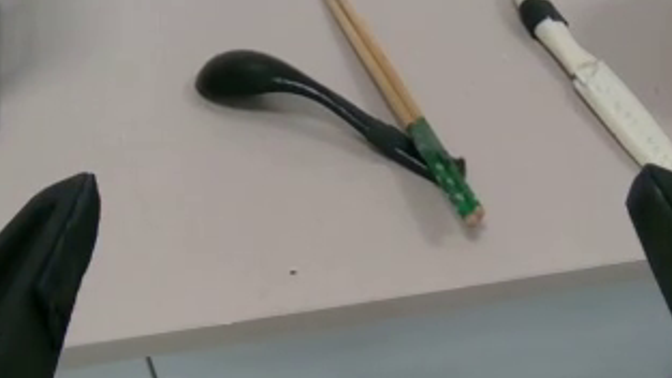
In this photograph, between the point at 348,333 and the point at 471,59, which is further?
the point at 471,59

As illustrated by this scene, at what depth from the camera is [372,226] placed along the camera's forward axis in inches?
13.26

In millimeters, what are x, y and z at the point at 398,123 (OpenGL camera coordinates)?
(33, 35, -384)

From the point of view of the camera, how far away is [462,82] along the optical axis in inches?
16.61

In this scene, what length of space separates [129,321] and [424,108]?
20.4 cm

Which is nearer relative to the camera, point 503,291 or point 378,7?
point 503,291

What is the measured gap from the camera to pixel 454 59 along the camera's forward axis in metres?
0.440

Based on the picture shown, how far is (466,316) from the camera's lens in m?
0.343

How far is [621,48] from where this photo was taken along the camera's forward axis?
17.88 inches

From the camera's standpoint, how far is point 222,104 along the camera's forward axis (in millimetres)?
401

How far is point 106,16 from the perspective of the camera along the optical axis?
1.534 feet

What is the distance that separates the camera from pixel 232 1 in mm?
484

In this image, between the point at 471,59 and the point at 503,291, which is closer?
the point at 503,291

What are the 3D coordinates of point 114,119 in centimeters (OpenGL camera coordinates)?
(-12.4, 3.8, -39.0)

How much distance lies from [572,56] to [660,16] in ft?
0.336

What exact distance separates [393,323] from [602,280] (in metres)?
0.099

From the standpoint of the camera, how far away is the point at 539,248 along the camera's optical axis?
0.330 metres

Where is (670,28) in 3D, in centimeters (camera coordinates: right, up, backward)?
(21.9, 10.4, -47.2)

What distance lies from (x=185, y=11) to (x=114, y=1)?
0.170ft

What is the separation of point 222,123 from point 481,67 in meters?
0.162

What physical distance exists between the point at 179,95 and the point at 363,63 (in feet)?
0.363
